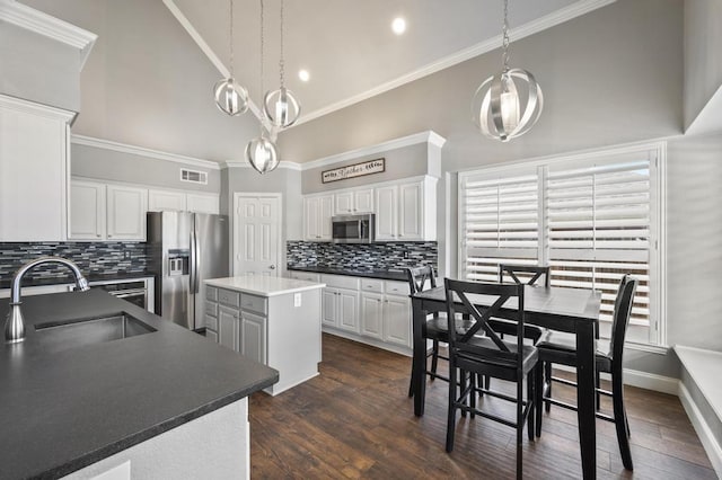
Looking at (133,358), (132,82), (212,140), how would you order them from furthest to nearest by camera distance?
(212,140), (132,82), (133,358)

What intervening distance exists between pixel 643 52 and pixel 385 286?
3449 millimetres

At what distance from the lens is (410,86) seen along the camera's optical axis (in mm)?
4586

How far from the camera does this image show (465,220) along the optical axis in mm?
4051

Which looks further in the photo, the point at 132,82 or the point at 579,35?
the point at 132,82

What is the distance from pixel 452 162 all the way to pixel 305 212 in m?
2.64

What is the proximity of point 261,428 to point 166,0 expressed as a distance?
6.26 meters

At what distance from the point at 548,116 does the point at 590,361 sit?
8.61ft

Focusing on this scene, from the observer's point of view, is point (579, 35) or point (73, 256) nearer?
point (579, 35)

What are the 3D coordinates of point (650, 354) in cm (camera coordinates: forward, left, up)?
(296, -268, -106)

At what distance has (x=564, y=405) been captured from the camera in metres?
2.15

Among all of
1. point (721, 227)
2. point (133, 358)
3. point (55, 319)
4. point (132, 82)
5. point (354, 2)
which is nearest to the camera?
point (133, 358)

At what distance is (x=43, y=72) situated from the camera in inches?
106

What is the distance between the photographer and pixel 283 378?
9.84 feet

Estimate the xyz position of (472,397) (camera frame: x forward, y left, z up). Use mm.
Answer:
(2475, -862, -1220)

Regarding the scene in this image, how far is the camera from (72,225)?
413 cm

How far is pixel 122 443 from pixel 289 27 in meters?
5.25

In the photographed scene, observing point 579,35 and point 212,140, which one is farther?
point 212,140

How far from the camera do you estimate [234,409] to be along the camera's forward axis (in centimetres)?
99

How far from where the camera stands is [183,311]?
4.58m

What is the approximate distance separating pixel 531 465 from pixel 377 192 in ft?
11.0

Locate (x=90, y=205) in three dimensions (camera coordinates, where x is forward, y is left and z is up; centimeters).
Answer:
(429, 363, 46)

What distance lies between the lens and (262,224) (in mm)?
5383
